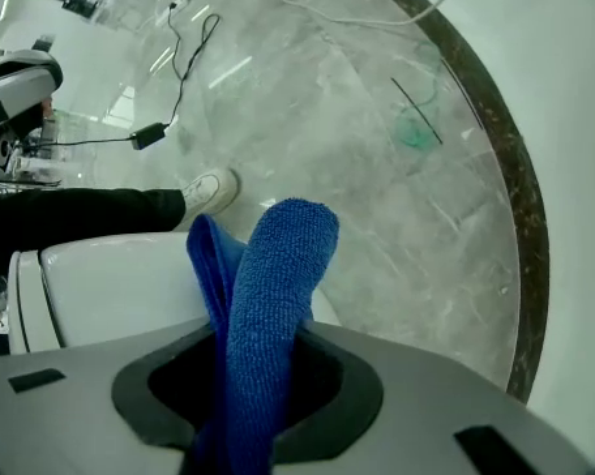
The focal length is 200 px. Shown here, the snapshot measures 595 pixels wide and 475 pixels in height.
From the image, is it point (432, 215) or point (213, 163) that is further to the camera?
point (213, 163)

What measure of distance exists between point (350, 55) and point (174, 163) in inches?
24.51

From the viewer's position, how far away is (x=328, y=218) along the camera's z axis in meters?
0.105

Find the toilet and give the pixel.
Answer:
[107, 283]

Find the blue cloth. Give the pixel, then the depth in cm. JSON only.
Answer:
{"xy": [273, 283], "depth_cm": 8.0}

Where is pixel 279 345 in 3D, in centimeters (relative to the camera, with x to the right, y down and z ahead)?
(-0.5, 4.2, 7.2)

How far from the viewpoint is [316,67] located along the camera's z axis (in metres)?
0.384

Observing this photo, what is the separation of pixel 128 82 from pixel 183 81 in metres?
0.614

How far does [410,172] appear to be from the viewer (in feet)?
1.190

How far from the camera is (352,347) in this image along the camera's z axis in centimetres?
7.2

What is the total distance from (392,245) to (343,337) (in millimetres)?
355

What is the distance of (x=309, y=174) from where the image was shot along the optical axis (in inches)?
16.87

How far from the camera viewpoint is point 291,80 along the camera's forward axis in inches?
16.08

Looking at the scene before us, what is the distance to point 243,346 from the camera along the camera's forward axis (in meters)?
0.070

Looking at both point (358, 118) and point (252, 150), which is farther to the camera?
point (252, 150)

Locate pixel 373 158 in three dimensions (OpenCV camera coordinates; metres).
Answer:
(0.158, -0.155, 0.381)

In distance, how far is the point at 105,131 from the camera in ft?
2.596

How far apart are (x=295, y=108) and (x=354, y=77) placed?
0.151 m

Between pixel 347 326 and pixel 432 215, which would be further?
pixel 347 326
